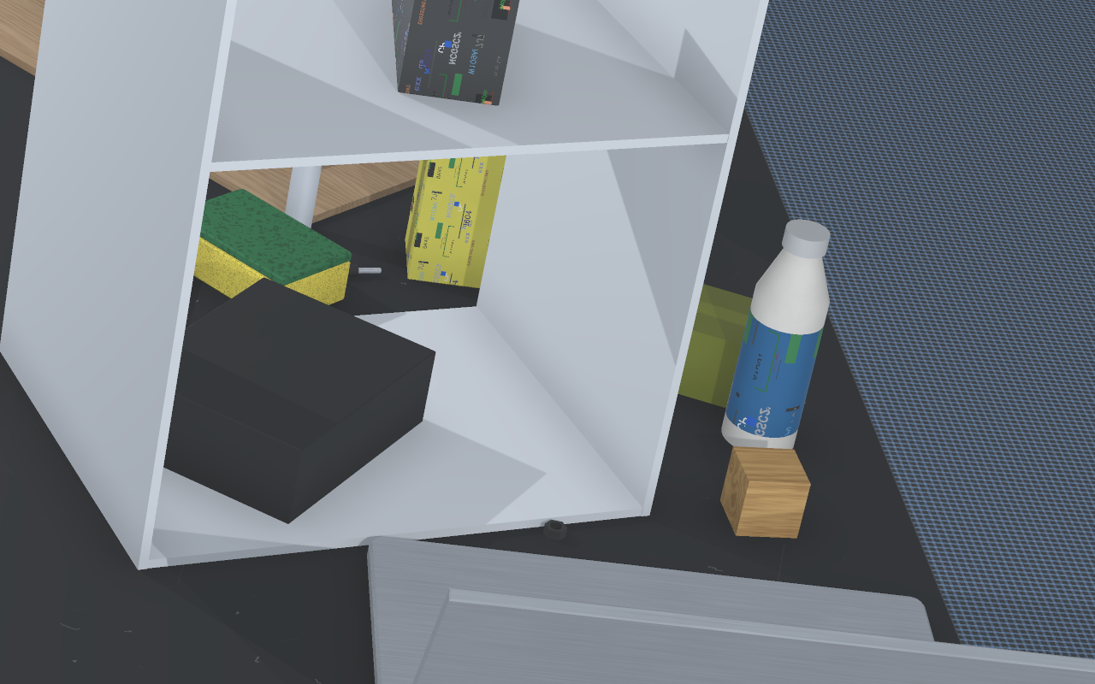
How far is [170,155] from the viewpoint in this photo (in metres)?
2.262

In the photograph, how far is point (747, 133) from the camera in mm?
3047

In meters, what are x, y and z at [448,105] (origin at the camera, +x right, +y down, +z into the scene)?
(-0.060, -0.143, 2.346)

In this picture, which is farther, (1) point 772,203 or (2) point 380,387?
(1) point 772,203

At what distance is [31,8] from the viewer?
2.993 m

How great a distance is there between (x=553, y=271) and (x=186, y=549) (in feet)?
1.199

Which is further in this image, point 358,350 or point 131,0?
point 358,350

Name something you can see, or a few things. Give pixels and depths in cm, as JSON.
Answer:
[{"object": "bottle", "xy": [780, 343], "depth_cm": 257.2}, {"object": "sponge", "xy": [266, 250], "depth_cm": 265.8}]

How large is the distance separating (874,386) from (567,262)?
6.737ft

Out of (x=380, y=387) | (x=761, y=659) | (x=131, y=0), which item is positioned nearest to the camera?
(x=761, y=659)

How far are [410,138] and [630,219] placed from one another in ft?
0.814

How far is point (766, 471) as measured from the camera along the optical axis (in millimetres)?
2514

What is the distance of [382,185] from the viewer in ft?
9.331

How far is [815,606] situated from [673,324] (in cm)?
20.0

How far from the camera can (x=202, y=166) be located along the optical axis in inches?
87.51

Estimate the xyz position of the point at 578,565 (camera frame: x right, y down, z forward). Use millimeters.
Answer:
(20, 140, 2431)

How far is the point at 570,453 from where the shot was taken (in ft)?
8.396

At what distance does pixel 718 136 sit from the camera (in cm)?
238.0
